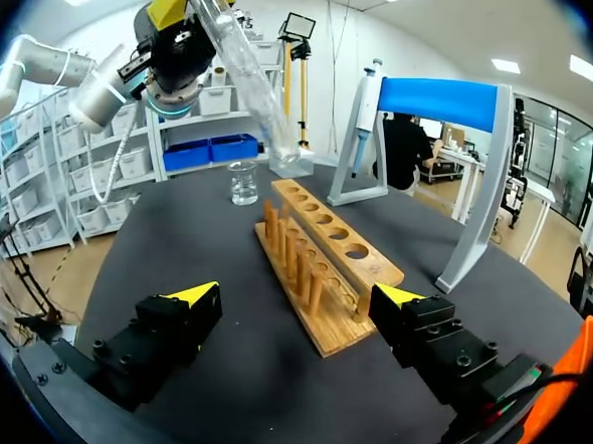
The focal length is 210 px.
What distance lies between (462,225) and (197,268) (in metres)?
0.51

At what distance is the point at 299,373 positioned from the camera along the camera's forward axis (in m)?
0.15

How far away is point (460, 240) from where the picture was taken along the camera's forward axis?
0.659ft

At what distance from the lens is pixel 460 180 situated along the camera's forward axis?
9.930 ft

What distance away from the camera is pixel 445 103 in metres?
0.20

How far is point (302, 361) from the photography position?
0.17m

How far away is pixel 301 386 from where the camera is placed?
0.14 m

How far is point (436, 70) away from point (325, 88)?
9.148 feet

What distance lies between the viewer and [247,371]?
15.5cm

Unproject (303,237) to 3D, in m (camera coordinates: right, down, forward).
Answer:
(0.010, 0.023, 0.320)

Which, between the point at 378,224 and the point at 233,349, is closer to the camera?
the point at 233,349

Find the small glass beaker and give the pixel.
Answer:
(243, 183)

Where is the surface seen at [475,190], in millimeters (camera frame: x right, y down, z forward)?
(2848, -456, 2440)

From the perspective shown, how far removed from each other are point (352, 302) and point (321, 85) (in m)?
2.65

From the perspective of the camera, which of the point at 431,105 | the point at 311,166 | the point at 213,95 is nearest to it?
the point at 431,105

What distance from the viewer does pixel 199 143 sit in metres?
1.91

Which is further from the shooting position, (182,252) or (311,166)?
(311,166)

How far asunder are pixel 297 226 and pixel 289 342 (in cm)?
19.5
